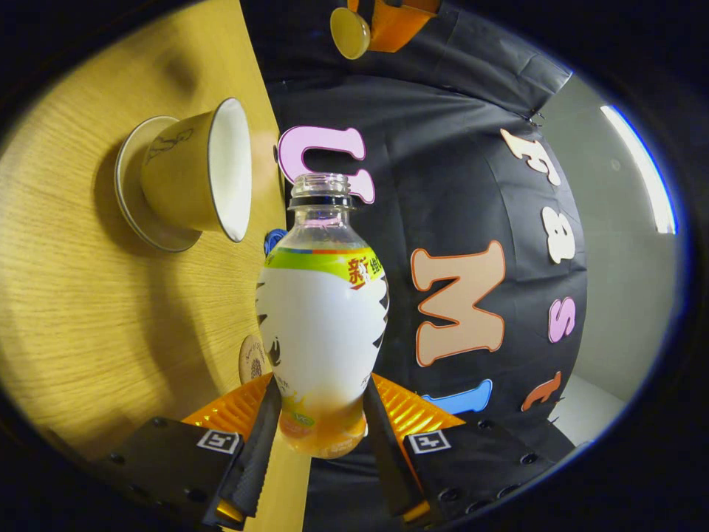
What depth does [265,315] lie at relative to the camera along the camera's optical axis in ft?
0.288

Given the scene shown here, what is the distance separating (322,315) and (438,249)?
24.98 inches

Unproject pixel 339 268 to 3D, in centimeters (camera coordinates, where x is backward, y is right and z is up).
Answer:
(-8.4, -0.5, -0.1)

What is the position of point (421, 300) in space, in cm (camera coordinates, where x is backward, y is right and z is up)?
(-62.0, 18.3, -10.4)

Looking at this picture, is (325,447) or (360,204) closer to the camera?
(325,447)

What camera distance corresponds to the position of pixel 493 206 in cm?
67.0

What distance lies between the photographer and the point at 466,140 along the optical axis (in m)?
0.637

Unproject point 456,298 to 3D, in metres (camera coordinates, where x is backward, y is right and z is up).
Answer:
(-0.617, 0.286, -0.099)

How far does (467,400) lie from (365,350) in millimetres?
736

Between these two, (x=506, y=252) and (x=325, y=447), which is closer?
(x=325, y=447)

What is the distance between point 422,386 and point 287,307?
26.19 inches

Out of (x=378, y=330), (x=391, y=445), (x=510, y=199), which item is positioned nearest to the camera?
(x=391, y=445)

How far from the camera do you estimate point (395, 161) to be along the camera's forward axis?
0.640 m

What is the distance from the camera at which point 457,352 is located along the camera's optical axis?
598 millimetres

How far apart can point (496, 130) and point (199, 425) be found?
106.8 cm

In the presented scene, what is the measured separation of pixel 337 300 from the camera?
82 mm

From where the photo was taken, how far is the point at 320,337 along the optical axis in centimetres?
8.3

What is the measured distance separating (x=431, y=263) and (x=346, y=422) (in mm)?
576

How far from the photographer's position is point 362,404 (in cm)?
10.9

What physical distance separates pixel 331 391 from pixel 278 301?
5.3 centimetres

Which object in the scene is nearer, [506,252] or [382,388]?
[382,388]

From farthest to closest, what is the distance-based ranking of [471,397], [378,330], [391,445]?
[471,397] > [378,330] > [391,445]

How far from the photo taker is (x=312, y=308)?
8.1 cm
